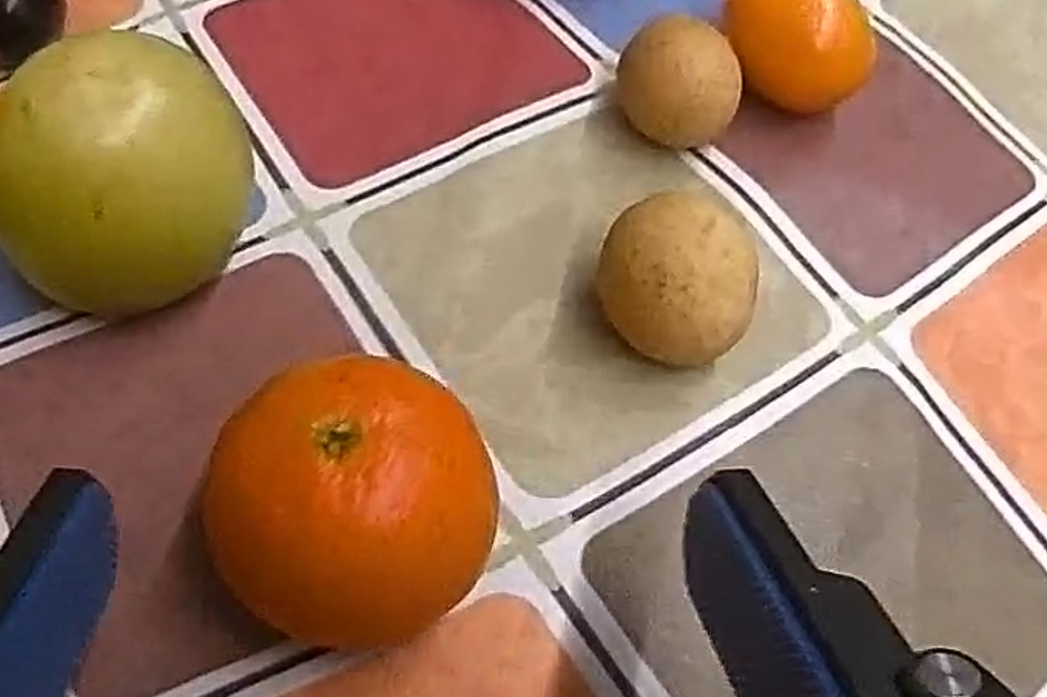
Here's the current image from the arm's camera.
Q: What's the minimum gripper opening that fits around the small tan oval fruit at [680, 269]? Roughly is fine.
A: Around 27mm across.
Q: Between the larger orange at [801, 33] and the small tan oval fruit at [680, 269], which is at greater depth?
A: The larger orange lies farther out.
